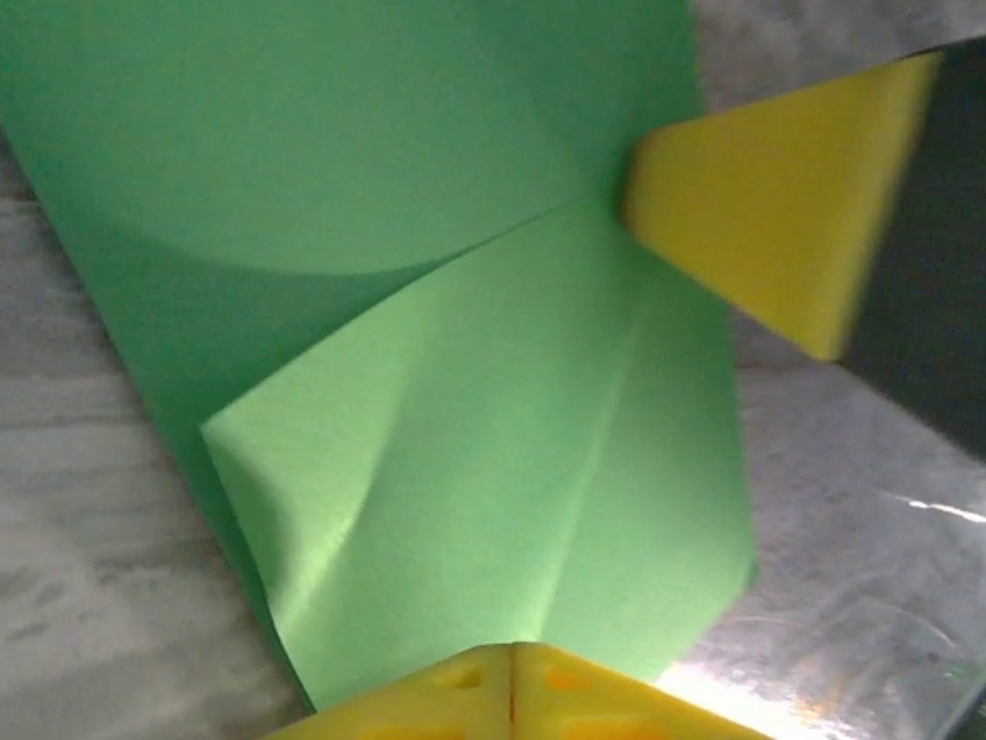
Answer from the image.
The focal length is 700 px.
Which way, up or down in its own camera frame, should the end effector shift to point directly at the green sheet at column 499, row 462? The gripper should go up.
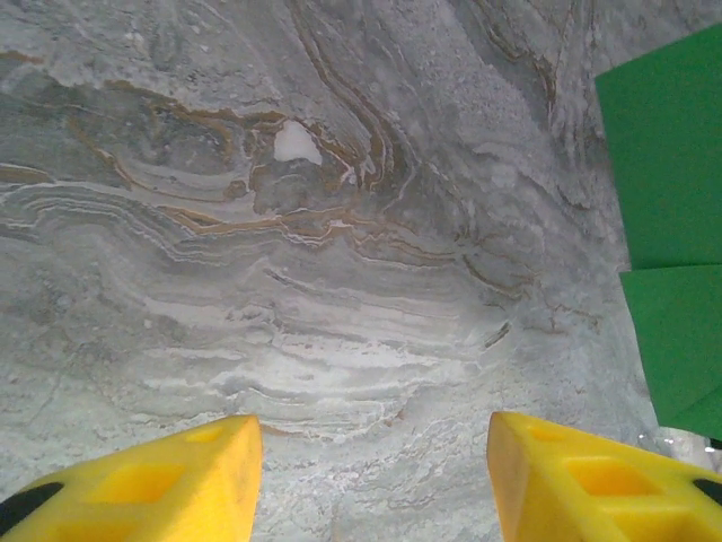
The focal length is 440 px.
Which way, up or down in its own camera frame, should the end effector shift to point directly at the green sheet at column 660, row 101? The gripper should go up.
